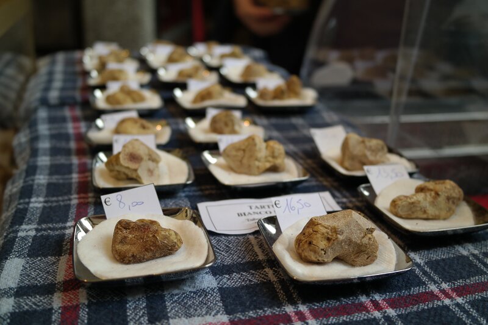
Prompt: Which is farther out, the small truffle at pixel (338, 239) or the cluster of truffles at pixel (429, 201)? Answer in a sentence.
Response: Of the two, the small truffle at pixel (338, 239) and the cluster of truffles at pixel (429, 201), the farther is the cluster of truffles.

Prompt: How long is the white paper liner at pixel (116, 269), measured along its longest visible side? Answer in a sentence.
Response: Measured end to end, the white paper liner at pixel (116, 269) is approximately 2.3 inches.

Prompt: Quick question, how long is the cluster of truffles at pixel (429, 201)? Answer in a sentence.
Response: The length of the cluster of truffles at pixel (429, 201) is about 1.6 inches.

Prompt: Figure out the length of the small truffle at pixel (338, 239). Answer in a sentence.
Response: End to end, the small truffle at pixel (338, 239) spans about 1.5 inches.

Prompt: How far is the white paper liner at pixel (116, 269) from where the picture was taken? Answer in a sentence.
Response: Seen from the camera, the white paper liner at pixel (116, 269) lies at a depth of 11.6 inches.

